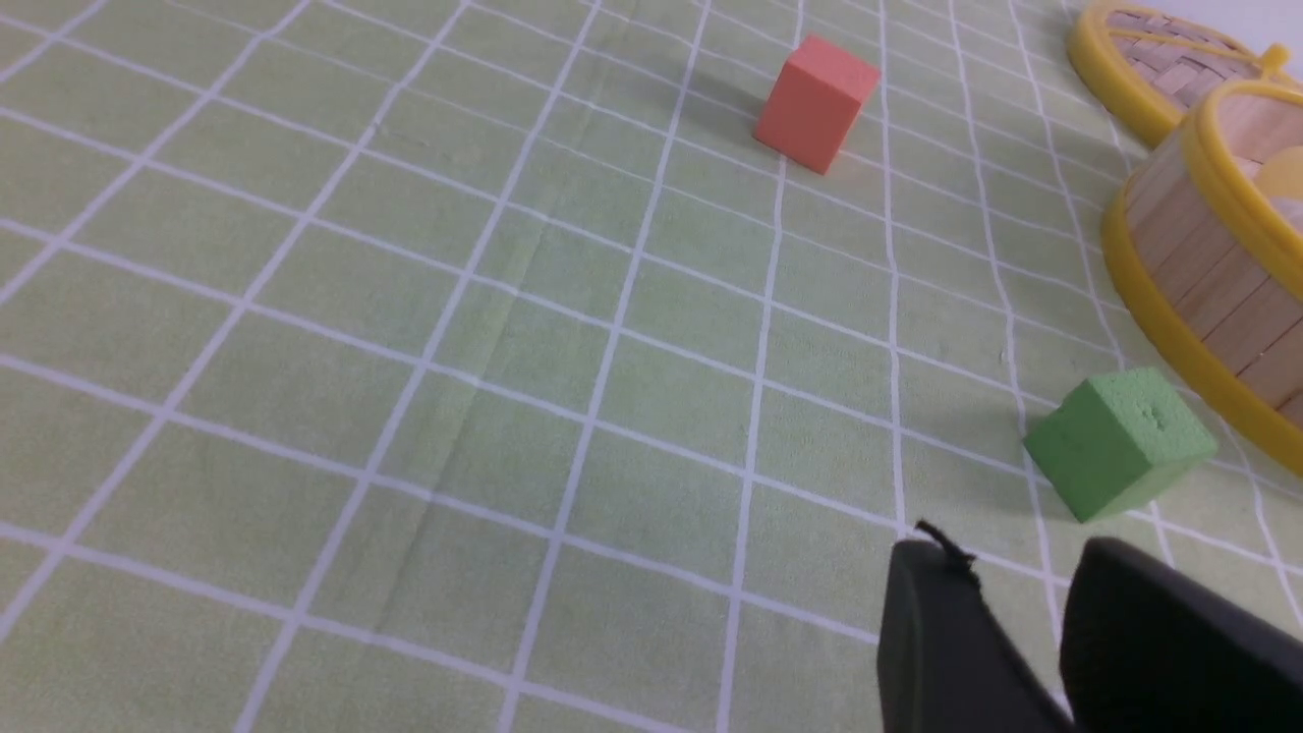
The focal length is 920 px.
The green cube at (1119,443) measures 48 millimeters across.
